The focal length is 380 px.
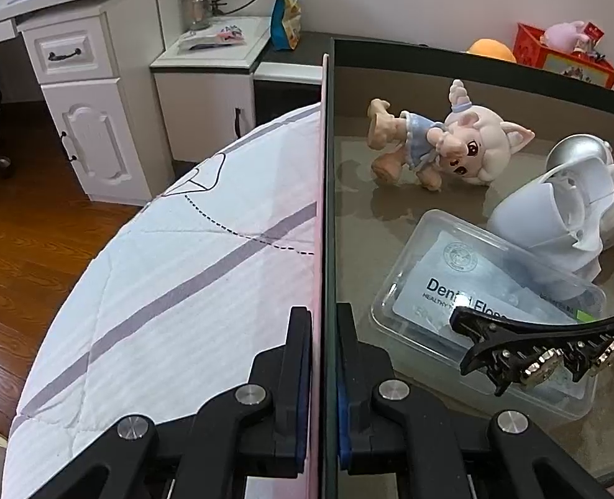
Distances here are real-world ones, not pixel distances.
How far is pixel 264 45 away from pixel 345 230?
99.5 centimetres

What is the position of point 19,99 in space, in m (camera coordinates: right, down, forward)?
(-1.551, -0.763, 1.502)

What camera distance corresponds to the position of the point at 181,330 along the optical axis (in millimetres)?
148

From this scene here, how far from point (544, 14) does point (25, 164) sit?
2109 millimetres

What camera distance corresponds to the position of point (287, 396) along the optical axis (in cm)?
8.0

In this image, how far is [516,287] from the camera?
127mm

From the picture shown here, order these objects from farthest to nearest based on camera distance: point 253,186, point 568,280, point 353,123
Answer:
point 353,123 → point 253,186 → point 568,280

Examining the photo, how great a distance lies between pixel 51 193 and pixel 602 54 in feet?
6.691

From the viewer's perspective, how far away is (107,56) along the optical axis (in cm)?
74.0

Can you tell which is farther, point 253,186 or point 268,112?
point 268,112

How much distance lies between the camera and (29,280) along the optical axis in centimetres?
96.9

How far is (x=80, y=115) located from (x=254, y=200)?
97.5cm

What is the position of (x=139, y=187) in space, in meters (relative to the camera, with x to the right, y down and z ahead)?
(-0.520, -0.185, 1.095)

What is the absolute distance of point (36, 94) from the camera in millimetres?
1477

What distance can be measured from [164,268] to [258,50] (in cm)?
96.1

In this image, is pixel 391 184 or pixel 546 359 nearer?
pixel 546 359

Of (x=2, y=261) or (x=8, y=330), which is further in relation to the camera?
(x=2, y=261)

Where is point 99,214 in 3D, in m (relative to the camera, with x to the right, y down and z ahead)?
(-0.697, -0.107, 1.146)

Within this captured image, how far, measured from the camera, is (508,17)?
971 mm

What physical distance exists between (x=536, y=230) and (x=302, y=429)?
0.398 ft

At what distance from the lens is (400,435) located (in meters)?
0.069

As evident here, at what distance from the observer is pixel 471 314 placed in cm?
10.9

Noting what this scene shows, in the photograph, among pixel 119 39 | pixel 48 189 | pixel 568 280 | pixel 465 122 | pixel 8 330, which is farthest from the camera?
pixel 48 189
